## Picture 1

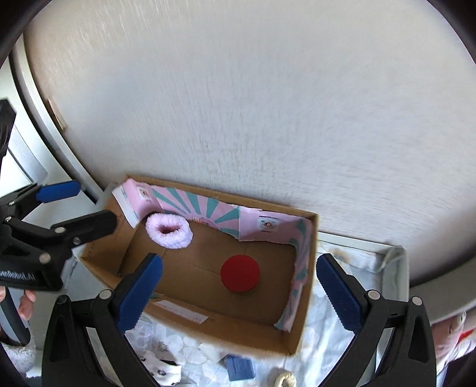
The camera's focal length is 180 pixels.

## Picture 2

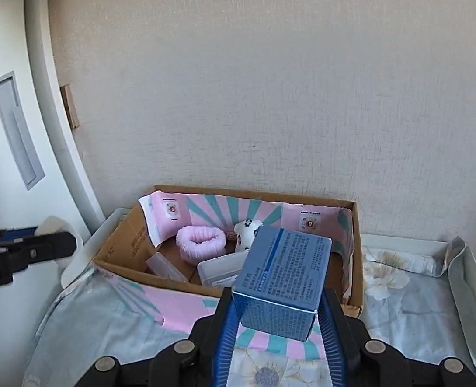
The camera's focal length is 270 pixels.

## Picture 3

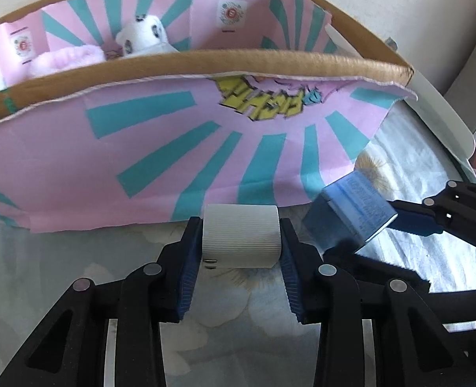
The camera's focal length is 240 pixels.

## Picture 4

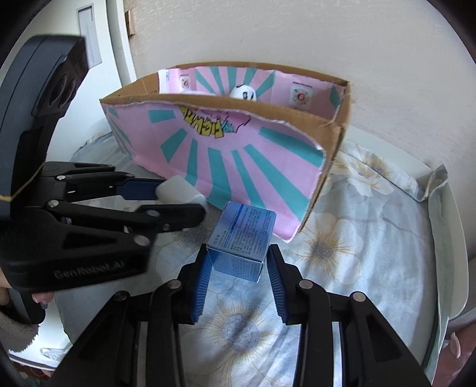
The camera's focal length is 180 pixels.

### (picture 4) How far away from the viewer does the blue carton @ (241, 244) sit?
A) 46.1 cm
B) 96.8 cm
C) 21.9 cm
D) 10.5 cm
D) 10.5 cm

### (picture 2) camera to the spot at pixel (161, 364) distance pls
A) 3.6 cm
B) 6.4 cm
B) 6.4 cm

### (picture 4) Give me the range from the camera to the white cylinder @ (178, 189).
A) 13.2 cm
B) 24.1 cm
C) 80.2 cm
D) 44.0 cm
A) 13.2 cm

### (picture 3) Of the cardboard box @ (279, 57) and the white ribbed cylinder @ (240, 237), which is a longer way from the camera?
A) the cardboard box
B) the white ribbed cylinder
B) the white ribbed cylinder

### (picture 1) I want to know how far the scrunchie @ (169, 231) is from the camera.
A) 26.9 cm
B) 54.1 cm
A) 26.9 cm

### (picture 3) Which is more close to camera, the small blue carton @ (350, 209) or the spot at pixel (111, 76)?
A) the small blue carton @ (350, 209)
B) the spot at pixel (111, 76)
B) the spot at pixel (111, 76)

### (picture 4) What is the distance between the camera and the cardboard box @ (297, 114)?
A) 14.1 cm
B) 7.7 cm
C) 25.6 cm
B) 7.7 cm

